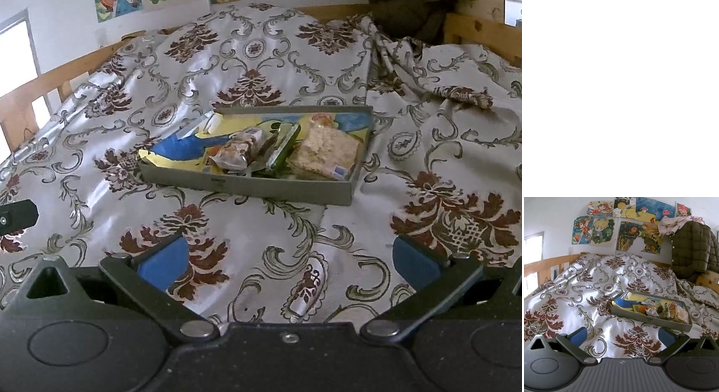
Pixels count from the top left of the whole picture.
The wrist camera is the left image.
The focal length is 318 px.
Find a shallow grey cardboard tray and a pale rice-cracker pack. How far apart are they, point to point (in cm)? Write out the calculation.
Shallow grey cardboard tray: at (244, 184), depth ≈ 42.5 cm
Pale rice-cracker pack: at (326, 148), depth ≈ 42.4 cm
Offset in the image plane ≈ 12.2 cm
Depth offset = 42.5 − 42.4 = 0.1 cm
Straight-line distance = √(offset in the image plane² + depth offset²) = √(12.2² + 0.1²) = 12.2 cm
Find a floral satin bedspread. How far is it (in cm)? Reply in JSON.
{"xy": [456, 139], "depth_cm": 42.4}
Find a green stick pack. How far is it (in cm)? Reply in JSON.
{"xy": [284, 144], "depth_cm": 45.1}
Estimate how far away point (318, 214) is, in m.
0.386
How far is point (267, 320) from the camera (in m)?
0.257
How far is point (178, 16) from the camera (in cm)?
119.8
